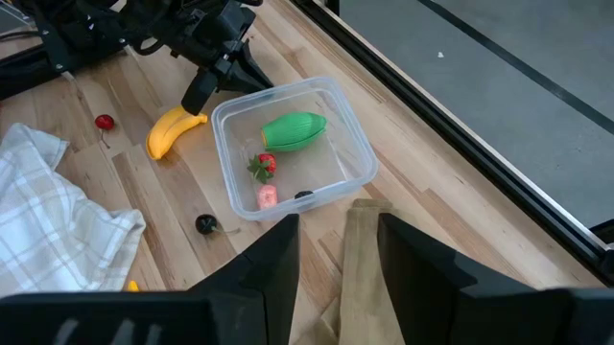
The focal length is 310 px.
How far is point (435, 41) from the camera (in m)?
1.794
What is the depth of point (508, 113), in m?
1.530
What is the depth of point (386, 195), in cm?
40.3
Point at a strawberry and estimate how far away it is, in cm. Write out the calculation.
Position in the image: (263, 166)
Edge pixels: (253, 176), (273, 156)
Apparent size = √((273 - 253)² + (176 - 156)²) = 28 px
True size ≈ 3.9 cm
Depth = focal length · true size / apparent size = 310 · 3.9 / 28 = 43.2 cm
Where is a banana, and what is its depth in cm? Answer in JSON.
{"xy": [177, 120], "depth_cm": 44.4}
